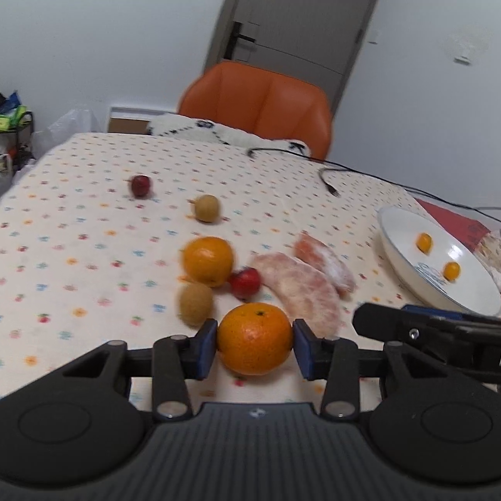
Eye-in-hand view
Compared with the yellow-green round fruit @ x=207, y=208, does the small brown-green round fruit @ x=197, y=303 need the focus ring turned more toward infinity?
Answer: No.
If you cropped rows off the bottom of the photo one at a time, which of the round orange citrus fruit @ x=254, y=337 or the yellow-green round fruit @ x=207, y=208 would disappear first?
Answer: The round orange citrus fruit.
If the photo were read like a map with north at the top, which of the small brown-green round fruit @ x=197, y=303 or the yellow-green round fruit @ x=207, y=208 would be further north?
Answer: The yellow-green round fruit.
